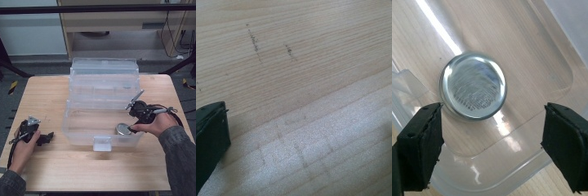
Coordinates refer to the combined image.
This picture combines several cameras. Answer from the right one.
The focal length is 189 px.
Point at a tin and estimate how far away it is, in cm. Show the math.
Position in the image: (474, 87)
Edge pixels: (472, 52), (472, 120)
Span in pixels = 120 - 52 = 68 px
Physical span ~ 7.2 cm
Distance = focal length * physical span / span in pixels = 189 * 7.2 / 68 = 20.0 cm
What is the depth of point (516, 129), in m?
0.220
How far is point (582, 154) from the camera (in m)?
0.070
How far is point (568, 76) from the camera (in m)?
0.231
